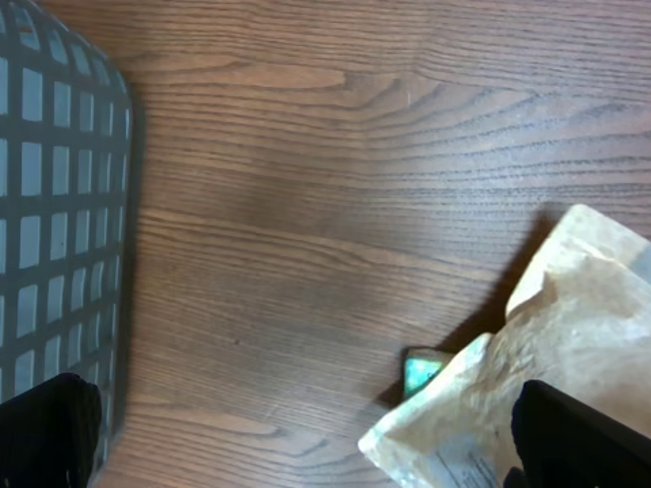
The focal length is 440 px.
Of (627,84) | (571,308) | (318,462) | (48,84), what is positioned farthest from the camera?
(318,462)

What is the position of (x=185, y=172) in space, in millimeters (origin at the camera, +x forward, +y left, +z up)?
(343, 111, 56)

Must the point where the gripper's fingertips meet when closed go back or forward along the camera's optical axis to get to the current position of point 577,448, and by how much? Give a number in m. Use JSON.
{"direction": "back", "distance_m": 0.018}

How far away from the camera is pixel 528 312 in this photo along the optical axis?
0.278 m

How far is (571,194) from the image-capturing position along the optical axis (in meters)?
0.311

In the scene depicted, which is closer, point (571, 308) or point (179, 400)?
point (571, 308)

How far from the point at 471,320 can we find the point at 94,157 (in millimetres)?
280

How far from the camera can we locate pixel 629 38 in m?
0.296

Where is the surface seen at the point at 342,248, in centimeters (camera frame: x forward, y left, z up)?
(33.5, -1.2, -0.4)

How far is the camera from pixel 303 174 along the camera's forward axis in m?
0.332

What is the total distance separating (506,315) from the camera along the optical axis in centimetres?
29.4

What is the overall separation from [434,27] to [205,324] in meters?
0.282

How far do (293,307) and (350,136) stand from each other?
137 mm

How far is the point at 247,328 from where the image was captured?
1.157 ft

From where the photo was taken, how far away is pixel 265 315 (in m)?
0.349

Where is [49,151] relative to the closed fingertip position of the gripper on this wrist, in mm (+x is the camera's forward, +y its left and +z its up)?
(122, 135, 82)

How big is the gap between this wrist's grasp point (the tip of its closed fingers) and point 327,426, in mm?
283

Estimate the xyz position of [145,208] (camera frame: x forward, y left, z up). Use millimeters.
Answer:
(351, 146, 29)

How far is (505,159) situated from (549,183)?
35mm

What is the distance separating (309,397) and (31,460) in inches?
11.55

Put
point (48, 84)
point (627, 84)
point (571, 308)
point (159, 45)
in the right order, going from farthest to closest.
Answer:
point (159, 45), point (627, 84), point (571, 308), point (48, 84)

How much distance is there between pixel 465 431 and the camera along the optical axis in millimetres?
280

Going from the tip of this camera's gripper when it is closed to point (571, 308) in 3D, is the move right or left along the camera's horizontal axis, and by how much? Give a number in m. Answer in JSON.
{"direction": "right", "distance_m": 0.147}

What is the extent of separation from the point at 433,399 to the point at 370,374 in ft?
0.184

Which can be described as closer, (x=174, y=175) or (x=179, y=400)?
(x=174, y=175)

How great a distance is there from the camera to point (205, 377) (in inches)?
14.27

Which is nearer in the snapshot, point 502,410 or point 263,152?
point 502,410
